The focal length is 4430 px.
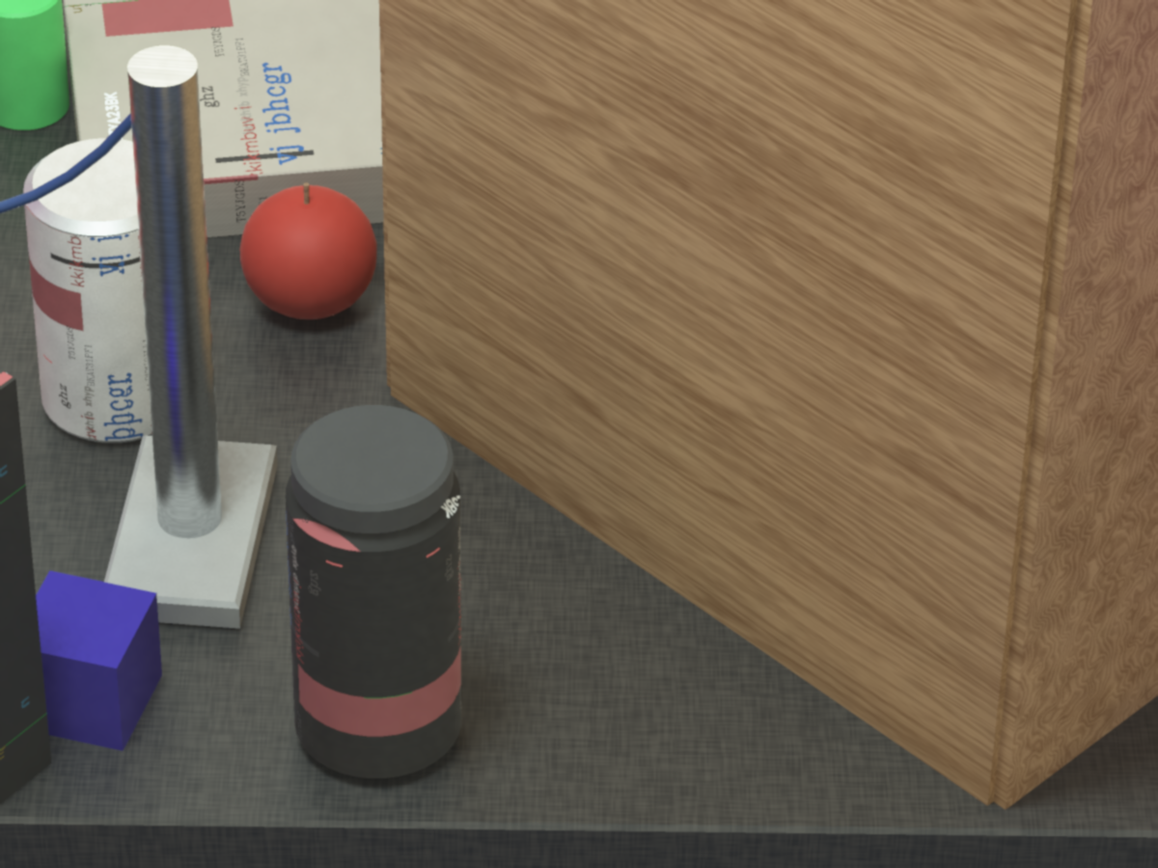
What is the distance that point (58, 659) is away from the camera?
175.7 centimetres

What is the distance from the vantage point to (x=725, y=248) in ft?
5.64

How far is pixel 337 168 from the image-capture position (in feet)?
6.62

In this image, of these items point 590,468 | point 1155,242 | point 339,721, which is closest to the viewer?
point 1155,242

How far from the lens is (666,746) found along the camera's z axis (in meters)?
1.79

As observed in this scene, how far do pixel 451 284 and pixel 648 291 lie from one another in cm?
13.2

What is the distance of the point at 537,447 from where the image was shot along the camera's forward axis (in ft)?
6.18

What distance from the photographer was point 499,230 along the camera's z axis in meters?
1.83

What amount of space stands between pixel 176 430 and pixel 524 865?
0.757 feet

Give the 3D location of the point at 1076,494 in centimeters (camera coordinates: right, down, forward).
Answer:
(18.8, 2.3, 167.5)

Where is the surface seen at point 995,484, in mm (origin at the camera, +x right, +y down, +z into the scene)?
(156, 19, 1664)

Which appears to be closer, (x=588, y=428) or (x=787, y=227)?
(x=787, y=227)

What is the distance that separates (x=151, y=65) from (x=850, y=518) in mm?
325

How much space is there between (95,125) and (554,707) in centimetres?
40.7

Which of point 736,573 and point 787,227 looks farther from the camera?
point 736,573

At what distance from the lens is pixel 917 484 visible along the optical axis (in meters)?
1.70

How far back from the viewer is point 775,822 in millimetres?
1756
